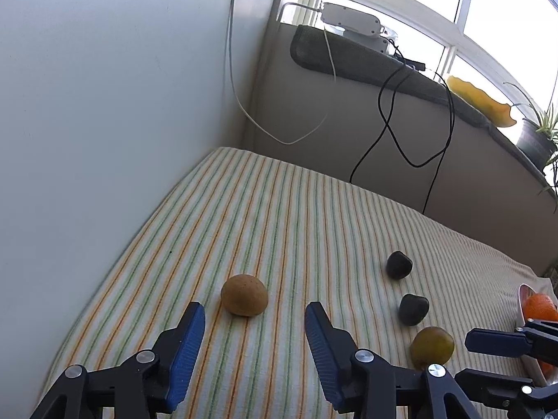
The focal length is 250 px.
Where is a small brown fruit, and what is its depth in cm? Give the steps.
Pixel: (245, 297)
Edges: (221, 295), (267, 295)
Apparent size = 267 - 221 = 46 px
Actual size ~ 2.7 cm
Distance from the camera = focal length * actual size / apparent size = 250 * 2.7 / 46 = 14.7 cm
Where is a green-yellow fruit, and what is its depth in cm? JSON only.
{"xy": [432, 345], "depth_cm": 13.2}
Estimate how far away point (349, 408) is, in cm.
6.1
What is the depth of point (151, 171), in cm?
17.0
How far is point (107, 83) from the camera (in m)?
0.089
